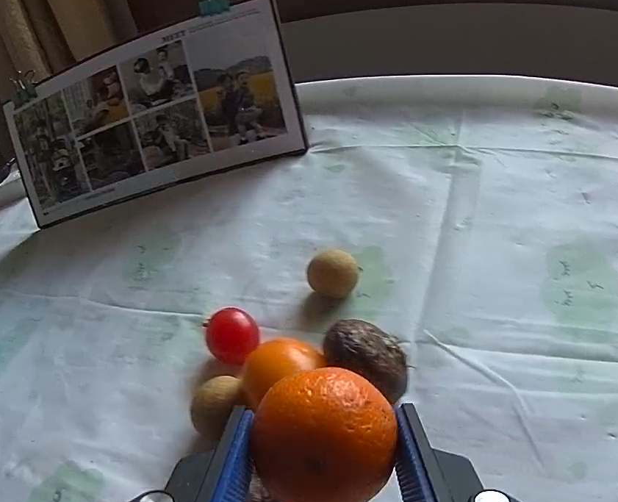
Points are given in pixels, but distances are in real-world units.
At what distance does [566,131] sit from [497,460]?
11.18 inches

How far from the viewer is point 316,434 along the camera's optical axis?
0.096m

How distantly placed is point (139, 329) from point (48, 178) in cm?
25.3

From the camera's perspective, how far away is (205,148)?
15.24 inches

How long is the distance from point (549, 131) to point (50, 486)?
16.39 inches

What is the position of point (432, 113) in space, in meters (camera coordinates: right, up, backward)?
(0.109, 0.125, -0.384)

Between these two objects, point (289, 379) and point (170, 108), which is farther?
point (170, 108)

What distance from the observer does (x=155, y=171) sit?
396mm

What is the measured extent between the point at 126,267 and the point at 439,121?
0.916ft

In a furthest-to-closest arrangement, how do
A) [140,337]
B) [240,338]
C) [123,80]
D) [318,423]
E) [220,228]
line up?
1. [123,80]
2. [220,228]
3. [140,337]
4. [240,338]
5. [318,423]

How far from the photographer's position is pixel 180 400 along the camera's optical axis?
0.206 m

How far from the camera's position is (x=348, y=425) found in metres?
0.097

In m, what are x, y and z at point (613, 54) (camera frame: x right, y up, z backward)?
(0.438, 0.304, -0.509)

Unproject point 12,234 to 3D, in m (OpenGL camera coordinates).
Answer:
(-0.343, 0.028, -0.442)

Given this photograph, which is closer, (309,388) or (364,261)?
(309,388)

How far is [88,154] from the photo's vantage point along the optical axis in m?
0.392

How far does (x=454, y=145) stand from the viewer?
13.08 inches

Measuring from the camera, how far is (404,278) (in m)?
0.234

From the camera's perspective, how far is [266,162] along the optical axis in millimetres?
385

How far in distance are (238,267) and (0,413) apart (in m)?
0.185

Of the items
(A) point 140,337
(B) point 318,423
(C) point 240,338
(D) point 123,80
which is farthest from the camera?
(D) point 123,80

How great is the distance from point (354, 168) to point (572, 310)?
196mm
